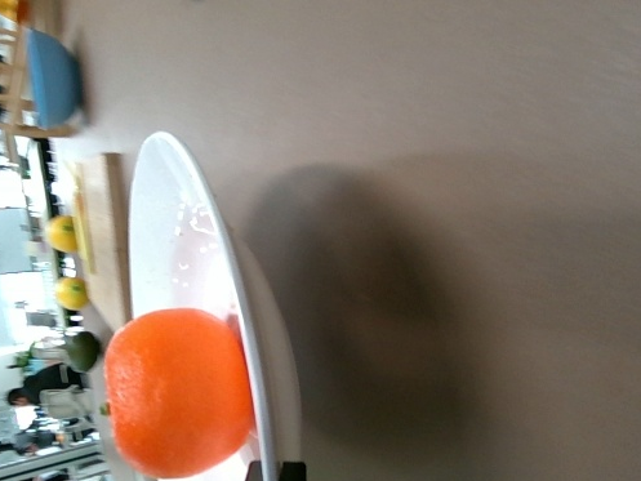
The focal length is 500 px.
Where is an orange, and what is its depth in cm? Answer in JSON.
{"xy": [179, 402], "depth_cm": 18.3}
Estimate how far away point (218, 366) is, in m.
0.19
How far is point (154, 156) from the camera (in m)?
0.22
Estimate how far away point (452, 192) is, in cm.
15.0
